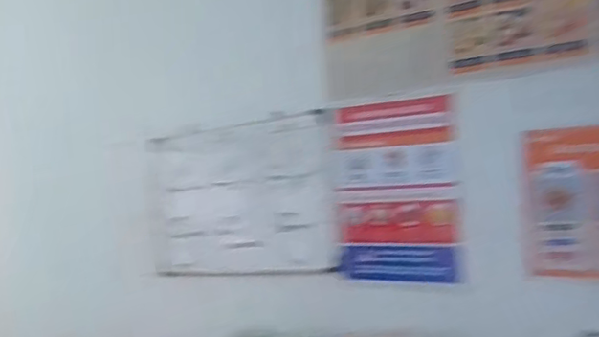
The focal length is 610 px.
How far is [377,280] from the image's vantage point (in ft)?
4.553

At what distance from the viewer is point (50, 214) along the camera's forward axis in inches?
73.40

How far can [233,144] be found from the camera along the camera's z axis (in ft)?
5.267

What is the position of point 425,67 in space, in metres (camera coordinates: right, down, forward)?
(0.274, -0.220, 1.338)

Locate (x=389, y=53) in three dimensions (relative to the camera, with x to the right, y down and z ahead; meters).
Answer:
(0.204, -0.261, 1.388)

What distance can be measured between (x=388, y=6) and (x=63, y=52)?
100.0cm

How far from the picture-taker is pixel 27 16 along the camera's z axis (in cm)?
181.6

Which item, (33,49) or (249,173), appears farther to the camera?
(33,49)

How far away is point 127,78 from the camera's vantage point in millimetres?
1756

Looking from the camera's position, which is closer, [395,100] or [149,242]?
[395,100]

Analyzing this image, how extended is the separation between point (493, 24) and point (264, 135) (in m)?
0.602

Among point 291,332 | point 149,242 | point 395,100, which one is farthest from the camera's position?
point 149,242

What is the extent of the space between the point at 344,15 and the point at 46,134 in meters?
1.006

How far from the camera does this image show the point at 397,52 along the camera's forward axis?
4.539 ft

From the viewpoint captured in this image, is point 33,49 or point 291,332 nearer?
point 291,332

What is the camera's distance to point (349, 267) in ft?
4.671

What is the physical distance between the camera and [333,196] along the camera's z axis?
57.27 inches

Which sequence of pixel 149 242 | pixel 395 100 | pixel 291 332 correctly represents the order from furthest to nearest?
pixel 149 242 > pixel 291 332 > pixel 395 100

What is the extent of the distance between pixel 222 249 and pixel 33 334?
0.707 m

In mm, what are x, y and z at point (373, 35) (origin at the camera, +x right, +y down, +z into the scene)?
(170, -303, 1404)

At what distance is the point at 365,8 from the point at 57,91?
982mm

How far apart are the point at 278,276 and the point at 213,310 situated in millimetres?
238

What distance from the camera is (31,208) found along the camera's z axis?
6.141 ft
